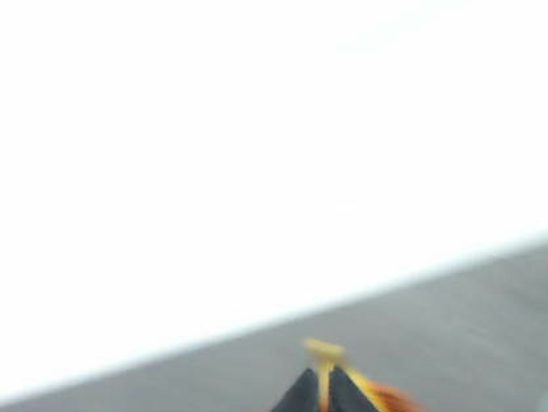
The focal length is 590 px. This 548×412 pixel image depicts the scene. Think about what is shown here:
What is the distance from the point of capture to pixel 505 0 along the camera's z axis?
0.789m

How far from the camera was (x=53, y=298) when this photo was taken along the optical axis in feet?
2.286

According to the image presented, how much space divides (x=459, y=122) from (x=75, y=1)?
499 mm

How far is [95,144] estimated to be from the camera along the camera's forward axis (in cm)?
67.8

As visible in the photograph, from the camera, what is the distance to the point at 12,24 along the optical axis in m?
0.631

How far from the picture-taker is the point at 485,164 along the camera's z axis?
0.847m

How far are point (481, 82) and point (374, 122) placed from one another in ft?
0.567

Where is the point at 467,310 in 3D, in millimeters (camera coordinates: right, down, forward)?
(247, 133, 739)

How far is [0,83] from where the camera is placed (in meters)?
0.641

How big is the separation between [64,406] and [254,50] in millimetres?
458

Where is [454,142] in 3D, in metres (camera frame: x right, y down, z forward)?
(0.252, -0.089, 0.823)

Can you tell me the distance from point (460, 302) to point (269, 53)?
15.63 inches

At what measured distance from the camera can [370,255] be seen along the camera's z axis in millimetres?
827

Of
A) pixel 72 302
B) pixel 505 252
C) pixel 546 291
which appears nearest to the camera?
pixel 72 302

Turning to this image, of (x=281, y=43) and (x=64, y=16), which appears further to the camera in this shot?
(x=281, y=43)

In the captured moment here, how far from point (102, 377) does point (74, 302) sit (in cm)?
10.0

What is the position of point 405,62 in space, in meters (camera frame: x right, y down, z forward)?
(0.170, -0.185, 0.767)

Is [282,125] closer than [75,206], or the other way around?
[75,206]

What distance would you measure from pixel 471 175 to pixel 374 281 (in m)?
0.208

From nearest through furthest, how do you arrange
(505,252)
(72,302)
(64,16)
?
(64,16)
(72,302)
(505,252)

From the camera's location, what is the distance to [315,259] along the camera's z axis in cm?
80.0

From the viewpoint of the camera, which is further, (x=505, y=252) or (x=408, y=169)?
(x=505, y=252)

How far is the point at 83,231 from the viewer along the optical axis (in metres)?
0.691
